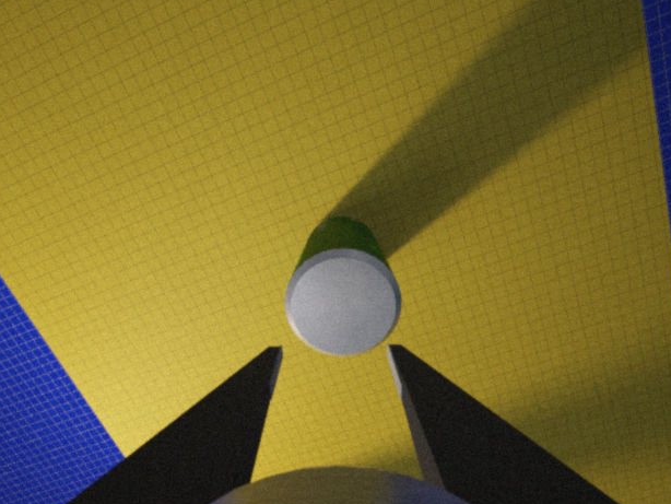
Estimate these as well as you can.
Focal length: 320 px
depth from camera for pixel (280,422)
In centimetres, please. 34.7 cm
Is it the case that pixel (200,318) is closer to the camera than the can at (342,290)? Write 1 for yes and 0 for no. 0
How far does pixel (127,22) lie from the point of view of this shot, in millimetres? 251 mm
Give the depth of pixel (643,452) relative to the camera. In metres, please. 0.350 m
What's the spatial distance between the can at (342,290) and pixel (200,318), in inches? 7.9 in
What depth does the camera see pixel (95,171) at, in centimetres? 28.0 cm
